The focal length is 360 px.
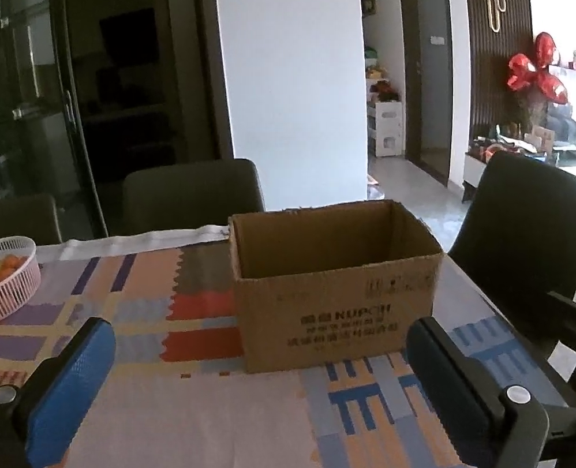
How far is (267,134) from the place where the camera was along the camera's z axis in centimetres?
147.2

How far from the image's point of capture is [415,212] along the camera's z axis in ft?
8.15

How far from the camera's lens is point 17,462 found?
4.5cm

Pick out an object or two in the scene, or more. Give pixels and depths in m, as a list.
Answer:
- patterned tablecloth (196,433): 0.338 m
- open brown cardboard box (337,283): 0.357 m

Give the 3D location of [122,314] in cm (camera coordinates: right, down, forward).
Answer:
(-27.0, 13.5, 52.8)

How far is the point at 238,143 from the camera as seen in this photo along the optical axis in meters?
1.47

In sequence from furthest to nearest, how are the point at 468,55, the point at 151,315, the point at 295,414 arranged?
the point at 468,55 → the point at 151,315 → the point at 295,414

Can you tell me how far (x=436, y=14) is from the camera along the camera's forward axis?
103.07 inches

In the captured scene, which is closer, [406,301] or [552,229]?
[406,301]

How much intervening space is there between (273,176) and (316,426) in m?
1.31

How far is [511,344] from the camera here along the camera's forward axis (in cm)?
41.0

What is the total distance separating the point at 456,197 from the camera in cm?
268.9

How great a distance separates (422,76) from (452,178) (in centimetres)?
125.0

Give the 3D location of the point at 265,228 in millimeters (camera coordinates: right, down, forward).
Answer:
(-30, -8, 478)

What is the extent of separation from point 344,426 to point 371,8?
4460 mm

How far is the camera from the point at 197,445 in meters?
0.33

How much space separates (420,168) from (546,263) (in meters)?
2.88
